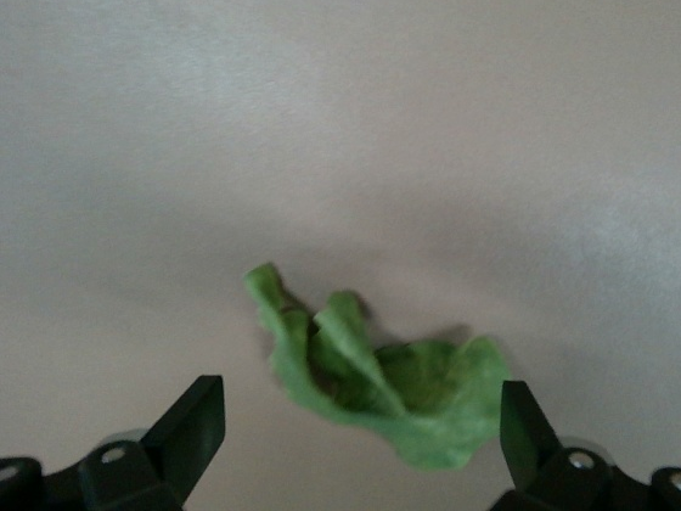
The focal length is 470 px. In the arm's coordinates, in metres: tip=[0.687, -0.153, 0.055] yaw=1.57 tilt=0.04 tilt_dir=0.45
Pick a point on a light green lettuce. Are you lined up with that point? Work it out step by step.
Light green lettuce: at (426, 394)
Going straight down, the gripper lands at: (366, 375)
Error right in the image ≈ 0.024 m
Error up in the image ≈ -0.013 m
Image right, in the arm's axes = (cos(yaw), sin(yaw)) = (cos(1.57), sin(1.57)) = (0.001, 1.000)
Image up, in the arm's axes = (-sin(yaw), cos(yaw)) = (-1.000, 0.001)
Move = error right × image right + error up × image up = 0.024 × (0.001, 1.000) + (-0.013) × (-1.000, 0.001) = (0.013, 0.024) m
New position = tip + move = (0.687, -0.153) + (0.013, 0.024) = (0.700, -0.129) m
Length of the move = √(0.013² + 0.024²) = 0.027 m
Lined up (within 0.02 m)? 0.027 ≥ 0.02, so no
